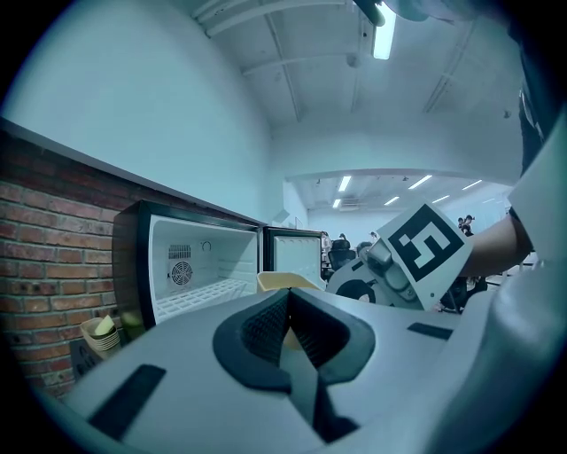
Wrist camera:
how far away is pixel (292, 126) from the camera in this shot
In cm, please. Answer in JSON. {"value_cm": 205.5}
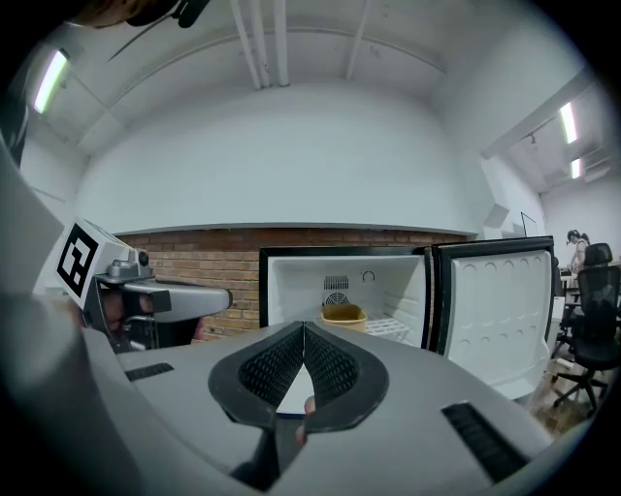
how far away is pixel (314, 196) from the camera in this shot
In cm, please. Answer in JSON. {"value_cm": 80.4}
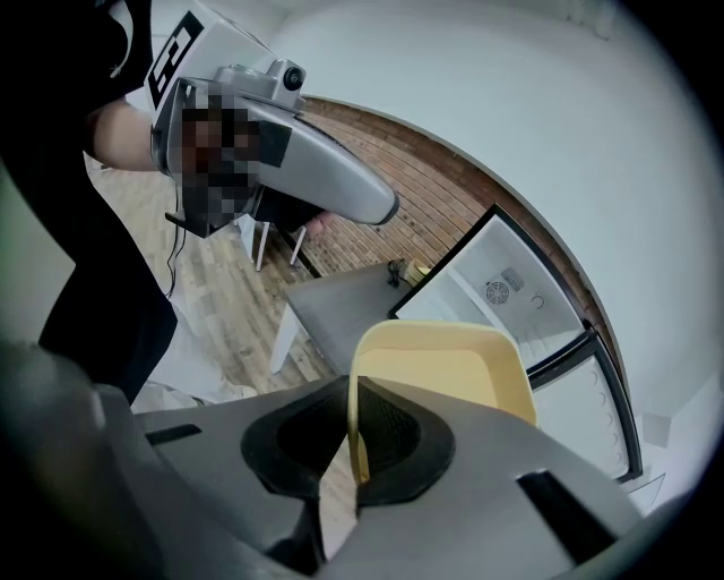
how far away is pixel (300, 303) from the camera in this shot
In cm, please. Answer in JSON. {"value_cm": 46.9}
